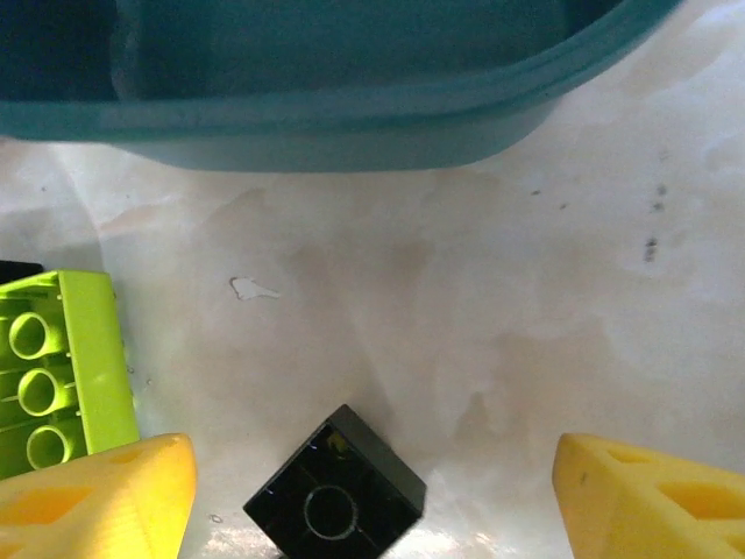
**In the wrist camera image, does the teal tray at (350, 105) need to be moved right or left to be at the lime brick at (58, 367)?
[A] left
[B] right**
A

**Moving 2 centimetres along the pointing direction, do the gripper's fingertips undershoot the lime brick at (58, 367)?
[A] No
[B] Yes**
B

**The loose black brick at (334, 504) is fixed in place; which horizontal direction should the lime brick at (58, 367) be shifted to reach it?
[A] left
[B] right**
B

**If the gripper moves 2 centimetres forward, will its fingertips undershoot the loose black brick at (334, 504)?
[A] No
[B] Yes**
A

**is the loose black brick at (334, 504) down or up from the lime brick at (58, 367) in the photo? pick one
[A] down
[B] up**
A

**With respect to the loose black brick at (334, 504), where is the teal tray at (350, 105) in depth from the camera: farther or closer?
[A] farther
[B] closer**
B

